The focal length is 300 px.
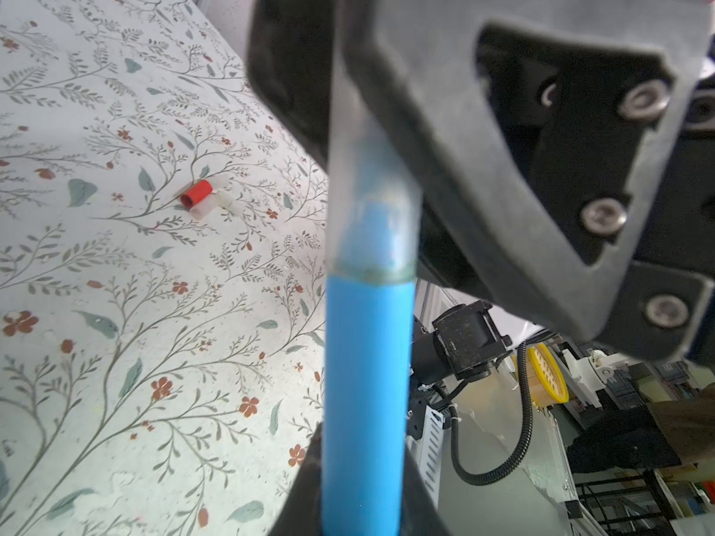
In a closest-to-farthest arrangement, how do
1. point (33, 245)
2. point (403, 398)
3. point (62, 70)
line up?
point (403, 398)
point (33, 245)
point (62, 70)

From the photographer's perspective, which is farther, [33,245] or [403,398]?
[33,245]

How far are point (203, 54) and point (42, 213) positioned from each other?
423 mm

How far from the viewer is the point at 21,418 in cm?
18.3

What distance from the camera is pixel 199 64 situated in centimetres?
50.6

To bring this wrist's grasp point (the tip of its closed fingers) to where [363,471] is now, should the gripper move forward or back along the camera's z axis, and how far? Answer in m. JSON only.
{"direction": "back", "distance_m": 0.042}

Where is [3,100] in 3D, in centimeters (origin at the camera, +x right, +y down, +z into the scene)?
(-31.3, -13.9, 26.5)

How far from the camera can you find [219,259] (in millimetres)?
337

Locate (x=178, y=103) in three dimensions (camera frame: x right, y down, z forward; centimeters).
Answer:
(-24.9, -21.6, 42.1)

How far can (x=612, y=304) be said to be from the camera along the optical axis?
7.2cm

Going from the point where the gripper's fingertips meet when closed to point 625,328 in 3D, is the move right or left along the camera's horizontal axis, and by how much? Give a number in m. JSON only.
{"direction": "right", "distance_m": 0.063}

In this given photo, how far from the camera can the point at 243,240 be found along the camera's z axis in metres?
0.376

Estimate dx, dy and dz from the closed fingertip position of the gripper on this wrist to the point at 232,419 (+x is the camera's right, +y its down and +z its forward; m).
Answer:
(-0.109, 0.073, 0.170)

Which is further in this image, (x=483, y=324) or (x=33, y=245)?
(x=483, y=324)

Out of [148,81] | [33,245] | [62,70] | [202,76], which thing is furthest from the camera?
[202,76]

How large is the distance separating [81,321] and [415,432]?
0.376 meters

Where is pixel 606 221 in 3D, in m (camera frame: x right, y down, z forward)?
(0.055, -0.010, 0.066)

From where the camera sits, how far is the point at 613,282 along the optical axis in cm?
7.0

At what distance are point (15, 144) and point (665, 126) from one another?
0.409 m

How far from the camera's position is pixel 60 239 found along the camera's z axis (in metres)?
0.243

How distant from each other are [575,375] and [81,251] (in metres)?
1.344

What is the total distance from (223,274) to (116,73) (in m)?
0.279

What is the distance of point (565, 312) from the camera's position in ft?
0.217

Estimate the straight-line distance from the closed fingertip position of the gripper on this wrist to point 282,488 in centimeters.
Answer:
22.4

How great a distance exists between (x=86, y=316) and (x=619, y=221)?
31.3 centimetres

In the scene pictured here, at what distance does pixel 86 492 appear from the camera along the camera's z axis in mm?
186

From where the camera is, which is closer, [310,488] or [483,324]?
[310,488]
